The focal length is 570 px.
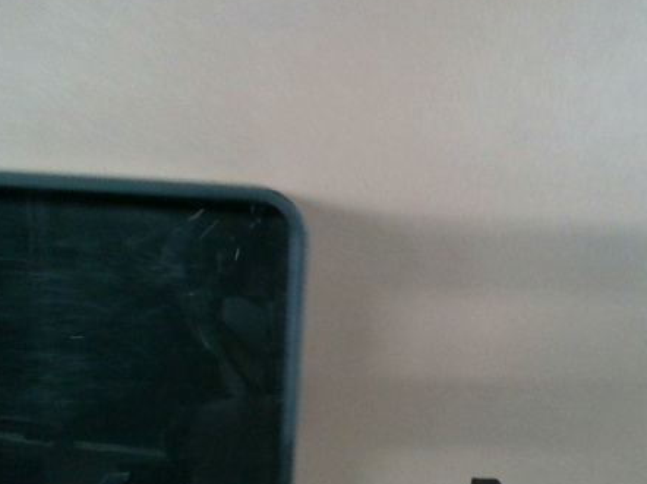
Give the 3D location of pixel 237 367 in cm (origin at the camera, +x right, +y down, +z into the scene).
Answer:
(-4.1, 6.0, 26.9)

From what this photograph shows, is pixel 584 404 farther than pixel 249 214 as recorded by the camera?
Yes

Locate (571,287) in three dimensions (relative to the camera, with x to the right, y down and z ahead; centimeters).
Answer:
(12.0, 2.2, 26.7)

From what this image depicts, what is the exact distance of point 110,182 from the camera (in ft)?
0.830

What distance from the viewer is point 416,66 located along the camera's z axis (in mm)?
249

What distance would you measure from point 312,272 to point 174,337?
2.81 inches

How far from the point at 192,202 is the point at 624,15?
0.205 meters

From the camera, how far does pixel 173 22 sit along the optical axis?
24.4 cm

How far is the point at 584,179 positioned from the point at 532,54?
6.1 centimetres

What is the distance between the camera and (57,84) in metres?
0.247

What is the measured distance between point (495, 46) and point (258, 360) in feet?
0.581

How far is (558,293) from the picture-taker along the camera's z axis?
10.54 inches

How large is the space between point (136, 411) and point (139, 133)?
0.131 meters

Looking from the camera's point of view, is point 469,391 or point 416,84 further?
point 469,391

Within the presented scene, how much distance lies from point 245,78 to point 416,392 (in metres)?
0.167

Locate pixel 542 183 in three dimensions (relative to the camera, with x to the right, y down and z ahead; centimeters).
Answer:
(10.0, -2.7, 25.8)

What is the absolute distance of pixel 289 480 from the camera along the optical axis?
0.281m

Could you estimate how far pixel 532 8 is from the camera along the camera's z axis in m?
0.245

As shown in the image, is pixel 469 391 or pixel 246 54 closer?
pixel 246 54

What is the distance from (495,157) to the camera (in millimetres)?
256

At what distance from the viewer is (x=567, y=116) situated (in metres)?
0.253
